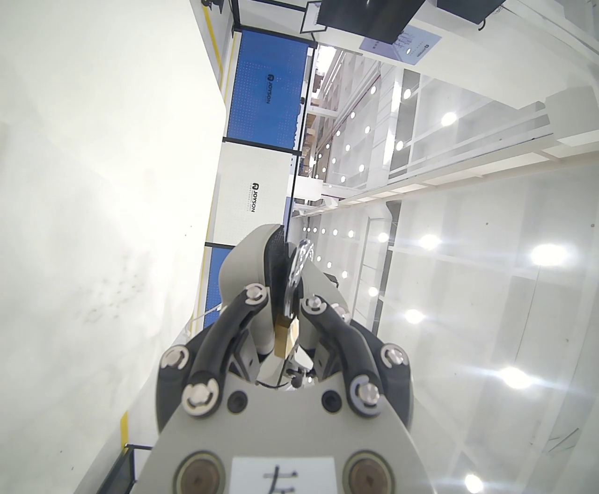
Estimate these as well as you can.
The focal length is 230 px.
Give me the range from the camera to the point at 281,3. Reply in plain English.
Answer:
I'd estimate 2.12m.
Which one is farther, camera-wise: the point at 280,126 or the point at 498,127? Reply in plain English.
Answer:
That's the point at 498,127.
From this vantage point, how far off is the point at 111,254? Reply in plain English.
Answer:
0.22m or so.
Please compute the straight-line distance between the point at 498,127 and the point at 281,3. Reply in plain English.
Answer:
approx 5.30m
please estimate depth for the point at 474,380
Reply in plain English.
Answer:
It's 5.23m away.
Under 10m from the camera, the point at 403,264?
Answer:
yep
What depth does the camera see the point at 442,354 at? Reply in plain English.
Answer:
Its depth is about 6.08m.
